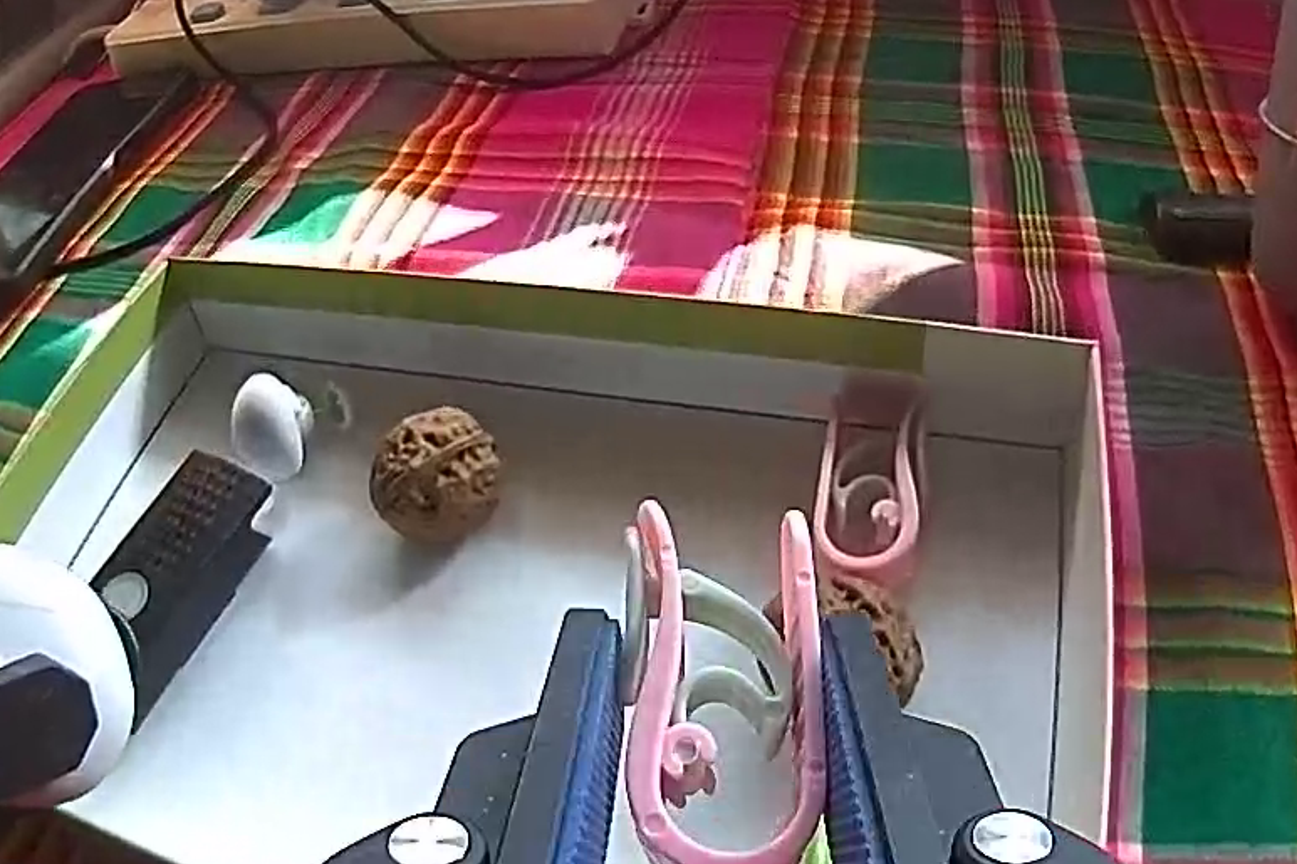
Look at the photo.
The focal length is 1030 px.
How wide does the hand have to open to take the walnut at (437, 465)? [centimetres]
Probably around 2.8 centimetres.
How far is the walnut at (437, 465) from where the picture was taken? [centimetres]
That's 21.4 centimetres.
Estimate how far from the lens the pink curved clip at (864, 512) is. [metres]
I'd say 0.208 metres.
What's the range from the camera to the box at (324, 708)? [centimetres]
I'd say 19.9 centimetres.
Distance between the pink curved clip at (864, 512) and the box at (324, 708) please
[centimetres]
Best guess: 12.0 centimetres.
